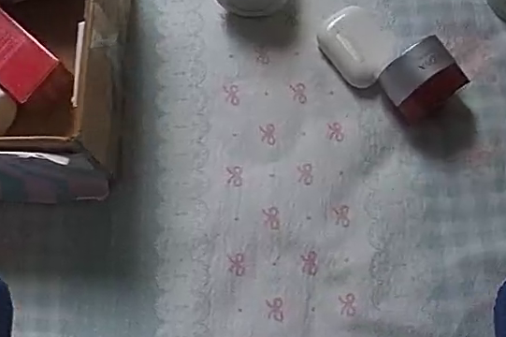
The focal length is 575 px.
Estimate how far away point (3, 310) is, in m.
0.107
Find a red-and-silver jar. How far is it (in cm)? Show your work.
Location: (426, 80)
Opposite edges: (401, 53), (441, 108)
Size in the image = sqrt((441 - 401)**2 + (108 - 53)**2) = 68 px
Physical size ~ 4.4 cm
Depth = focal length * physical size / size in the image = 575 * 4.4 / 68 = 37.2 cm
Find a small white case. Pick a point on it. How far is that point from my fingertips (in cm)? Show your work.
Where the fingertips would meet: pixel (251, 272), depth ~ 12.9 cm
Small white case: pixel (354, 47), depth ~ 40.1 cm
Forward = object depth - fingertip depth = 40.1 - 12.9 = 27.2 cm
Right of the fingertips ~ 7.5 cm
Down from the fingertips ~ -8.4 cm
Straight-line distance = sqrt(forward**2 + right**2 + down**2) = sqrt(27.2**2 + 7.5**2 + (-8.4)**2) = 29.4 cm
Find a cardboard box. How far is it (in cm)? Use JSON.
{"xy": [103, 28], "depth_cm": 35.5}
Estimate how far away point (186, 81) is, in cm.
42.0
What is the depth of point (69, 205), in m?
0.390
